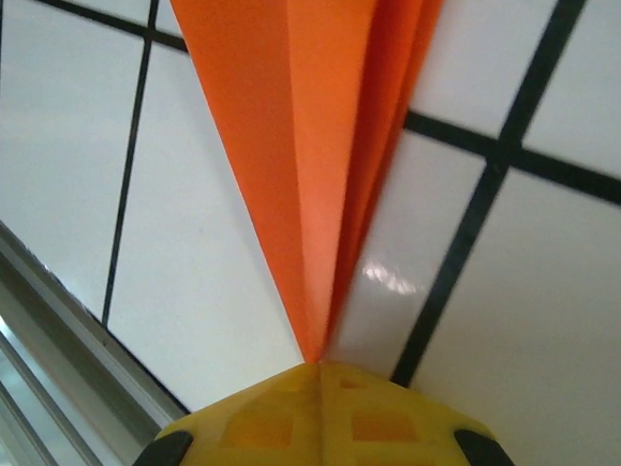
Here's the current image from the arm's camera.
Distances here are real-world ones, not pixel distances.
Measured point to point, the spot at [581, 420] and the spot at [549, 72] are 6 cm apart.
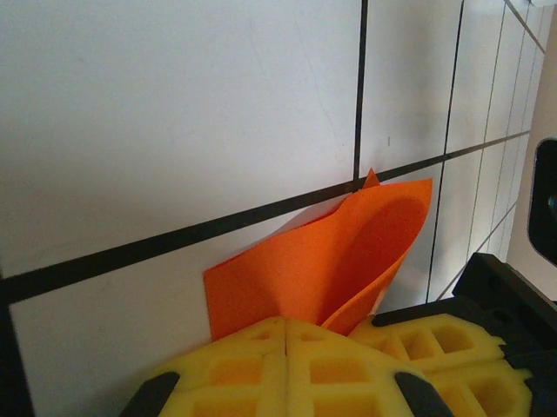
Measured point to point, the spot at [280, 331] and the spot at [146, 266] are 4 cm apart.
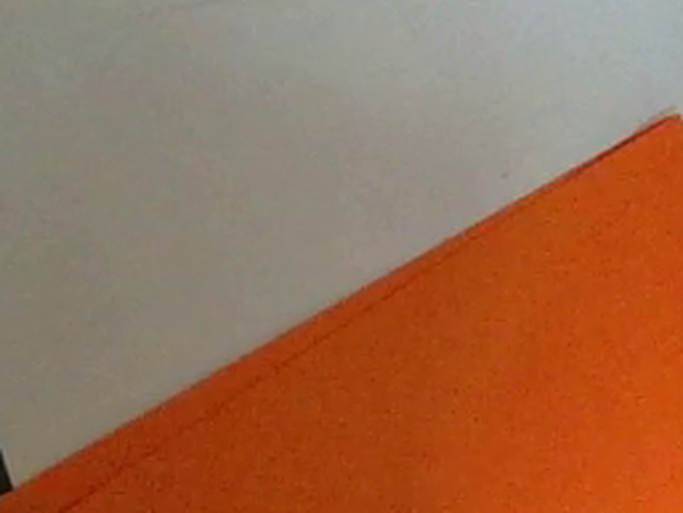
Measured point to point, the spot at [506, 78] and the spot at [224, 309] are 3 cm apart.
